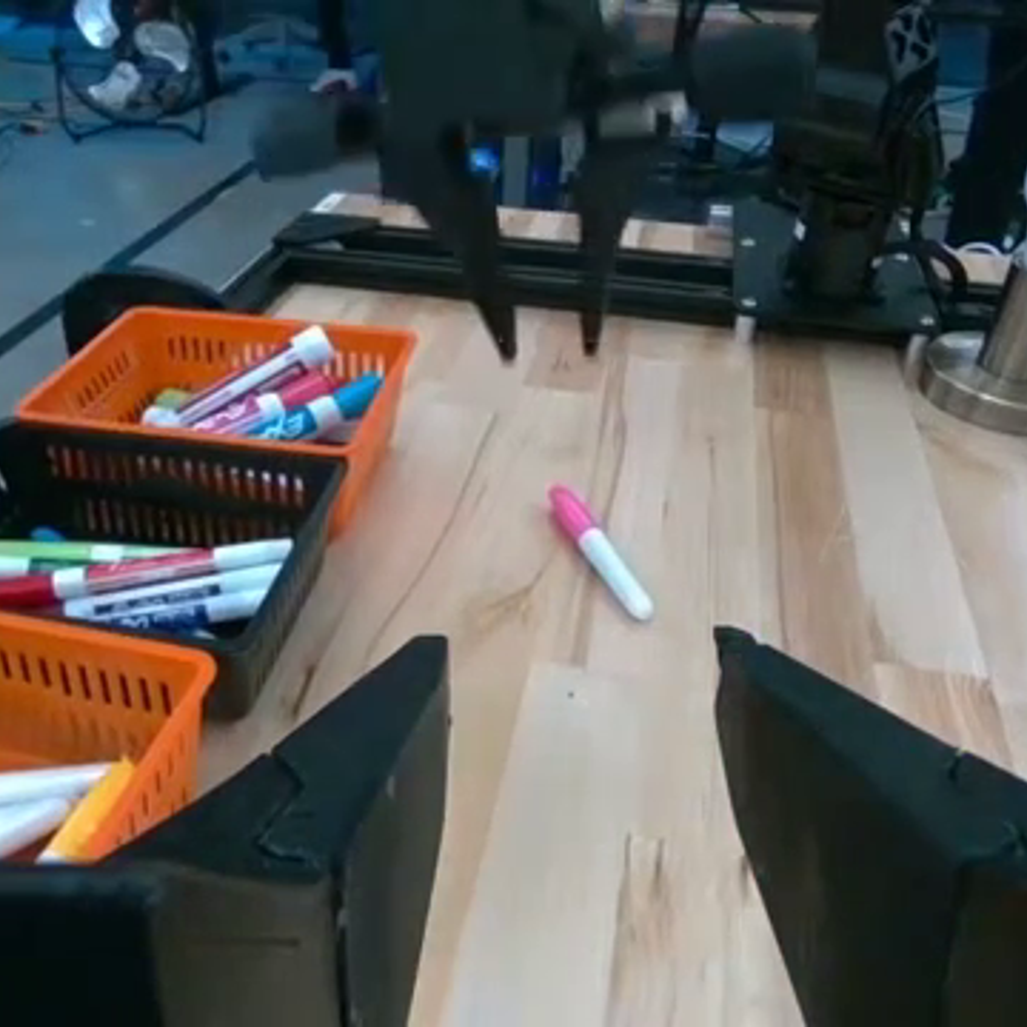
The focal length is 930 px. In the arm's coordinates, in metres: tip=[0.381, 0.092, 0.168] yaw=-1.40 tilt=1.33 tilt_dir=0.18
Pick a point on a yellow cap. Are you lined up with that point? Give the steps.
Yellow cap: at (89, 811)
Where the gripper would land if lowered straight down: below the image
Offset right in the image ≈ -0.126 m
Offset up in the image ≈ 0.081 m
Image right, in the arm's axes = (cos(yaw), sin(yaw)) = (cos(-1.40), sin(-1.40)) = (0.170, -0.985)
Image up, in the arm's axes = (-sin(yaw), cos(yaw)) = (0.985, 0.170)
Move = offset right × image right + offset up × image up = -0.126 × (0.170, -0.985) + 0.081 × (0.985, 0.170) = (0.058, 0.138) m
New position = tip + move = (0.381, 0.092) + (0.058, 0.138) = (0.439, 0.230) m
Length of the move = √(0.058² + 0.138²) = 0.150 m
Lined up (within 0.02 m)? 0.150 ≥ 0.02, so no
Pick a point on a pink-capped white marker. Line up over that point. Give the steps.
Pink-capped white marker: at (577, 526)
Where the gripper would land if lowered straight down: below the image
Offset right in the image ≈ 0.016 m
Offset up in the image ≈ 0.263 m
Image right, in the arm's axes = (cos(yaw), sin(yaw)) = (cos(-1.40), sin(-1.40)) = (0.170, -0.985)
Image up, in the arm's axes = (-sin(yaw), cos(yaw)) = (0.985, 0.170)
Move = offset right × image right + offset up × image up = 0.016 × (0.170, -0.985) + 0.263 × (0.985, 0.170) = (0.262, 0.029) m
New position = tip + move = (0.381, 0.092) + (0.262, 0.029) = (0.643, 0.121) m
Length of the move = √(0.262² + 0.029²) = 0.264 m
Lined up to begin with (within 0.02 m)? 0.264 ≥ 0.02, so no
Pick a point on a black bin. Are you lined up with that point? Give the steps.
Black bin: at (135, 489)
Where the gripper would land if lowered straight down: below the image
Offset right in the image ≈ -0.173 m
Offset up in the image ≈ 0.253 m
Image right, in the arm's axes = (cos(yaw), sin(yaw)) = (cos(-1.40), sin(-1.40)) = (0.170, -0.985)
Image up, in the arm's axes = (-sin(yaw), cos(yaw)) = (0.985, 0.170)
Move = offset right × image right + offset up × image up = -0.173 × (0.170, -0.985) + 0.253 × (0.985, 0.170) = (0.220, 0.213) m
New position = tip + move = (0.381, 0.092) + (0.220, 0.213) = (0.601, 0.305) m
Length of the move = √(0.220² + 0.213²) = 0.306 m
Lined up (within 0.02 m)? 0.306 ≥ 0.02, so no
